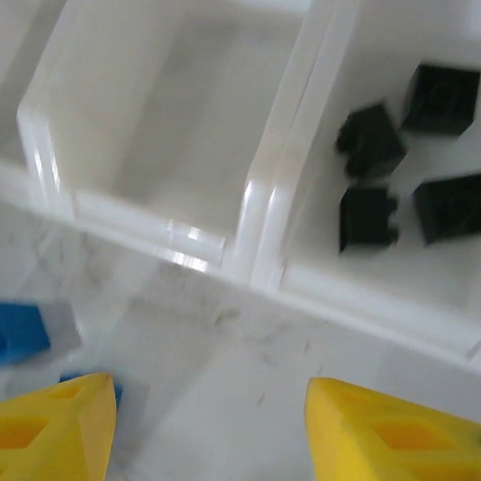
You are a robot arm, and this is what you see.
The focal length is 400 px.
**Question:** How far are the gripper fingertips from the containers at (188,241)?
A. 18.7cm
B. 7.3cm
C. 11.7cm
D. 4.6cm
**Answer:** C.

